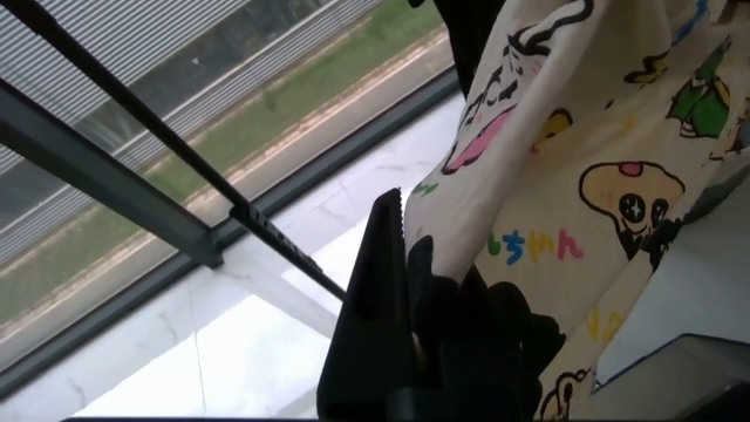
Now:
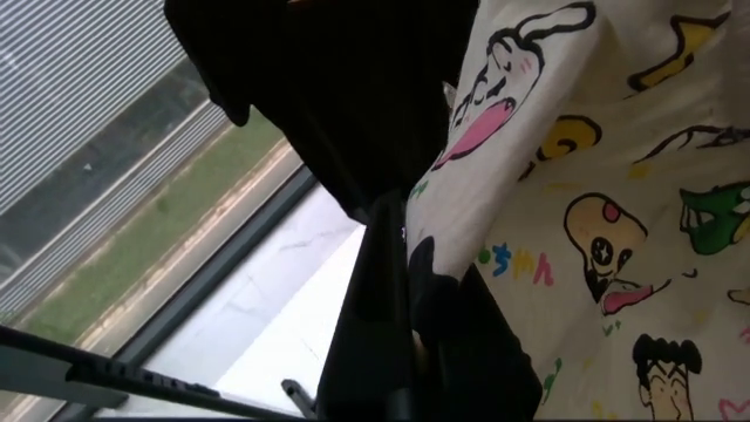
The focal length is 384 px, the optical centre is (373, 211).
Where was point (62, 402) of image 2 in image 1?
[175, 250]
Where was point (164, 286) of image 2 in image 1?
[266, 177]
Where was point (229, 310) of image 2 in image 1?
[319, 211]
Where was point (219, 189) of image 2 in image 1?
[332, 98]
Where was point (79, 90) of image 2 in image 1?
out of view
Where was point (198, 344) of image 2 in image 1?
[288, 234]
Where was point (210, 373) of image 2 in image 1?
hidden
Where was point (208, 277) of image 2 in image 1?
[305, 178]
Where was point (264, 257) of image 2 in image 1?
[359, 172]
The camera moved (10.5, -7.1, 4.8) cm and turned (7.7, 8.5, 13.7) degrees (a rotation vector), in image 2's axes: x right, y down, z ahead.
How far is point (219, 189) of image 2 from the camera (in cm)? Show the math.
Match in image 1: (332, 98)
Lens distortion: small
Without the rotation = (332, 98) rotated by (-7.7, -8.5, -13.7) degrees = (256, 169)
Shift in x = 256 - 219 = 37 px
Pixels from centre = 256 - 373 = -117 px
Depth = (focal length · move right - pixels from centre · move ahead) / shift = (384 · 10.5 - (-117) · 4.8) / 37 = (4032 - (-561.6)) / 37 = 4593.6 / 37 = 124.2 cm
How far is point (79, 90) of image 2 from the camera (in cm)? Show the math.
Match in image 1: out of view, so can't triangulate
Depth by eye ≈ 89.7 cm
